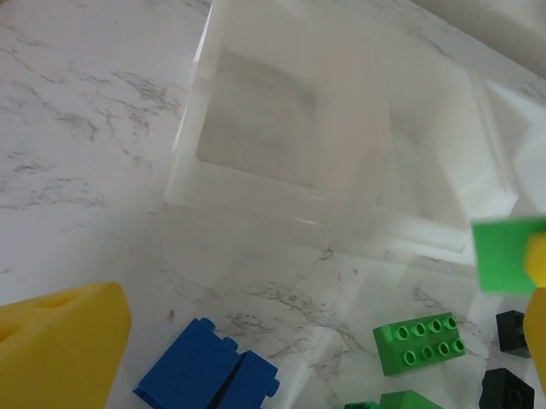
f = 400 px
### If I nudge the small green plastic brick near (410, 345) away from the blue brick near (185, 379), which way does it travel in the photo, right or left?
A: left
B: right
B

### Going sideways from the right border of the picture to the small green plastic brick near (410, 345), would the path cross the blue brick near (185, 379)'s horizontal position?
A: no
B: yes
A

